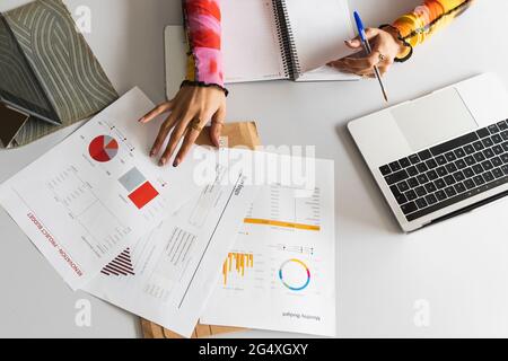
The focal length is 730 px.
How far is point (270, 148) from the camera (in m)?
1.215
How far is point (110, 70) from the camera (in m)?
1.214
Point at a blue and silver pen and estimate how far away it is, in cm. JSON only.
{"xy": [369, 51], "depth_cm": 124.6}
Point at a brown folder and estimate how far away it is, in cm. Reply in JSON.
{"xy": [231, 140], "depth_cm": 120.3}
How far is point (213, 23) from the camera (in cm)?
122.2
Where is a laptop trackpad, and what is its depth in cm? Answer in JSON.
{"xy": [434, 120], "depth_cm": 124.9}
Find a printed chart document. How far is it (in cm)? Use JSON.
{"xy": [177, 260], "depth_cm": 112.9}
